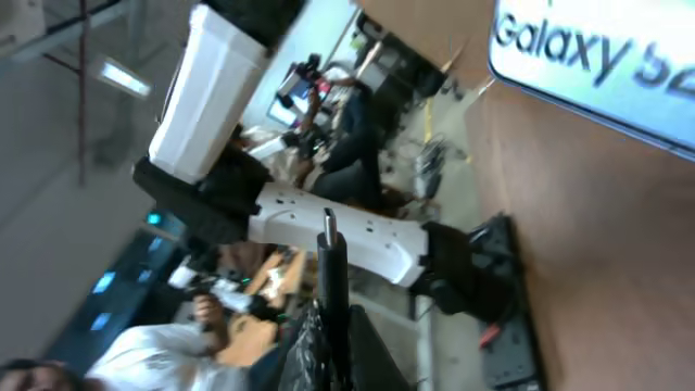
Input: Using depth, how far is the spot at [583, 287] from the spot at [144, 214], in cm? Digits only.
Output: 453.6
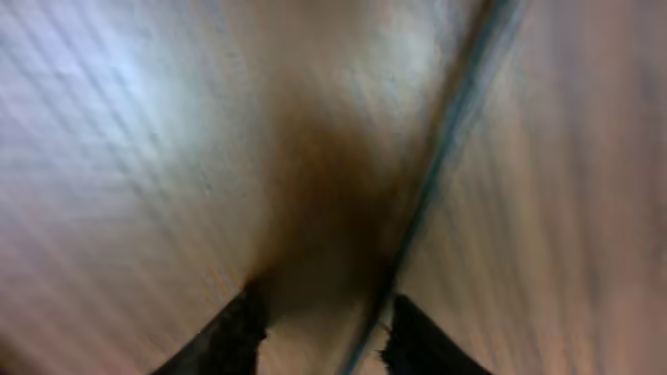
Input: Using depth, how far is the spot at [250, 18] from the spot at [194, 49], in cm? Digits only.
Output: 1.2
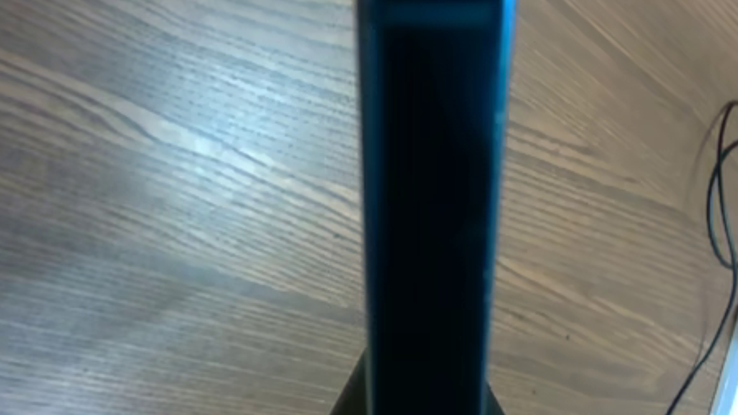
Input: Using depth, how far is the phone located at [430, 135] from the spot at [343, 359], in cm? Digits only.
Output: 33.4
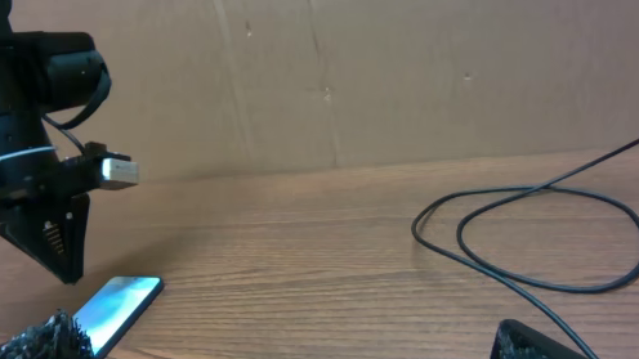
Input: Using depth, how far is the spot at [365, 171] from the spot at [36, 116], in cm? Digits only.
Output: 42.5
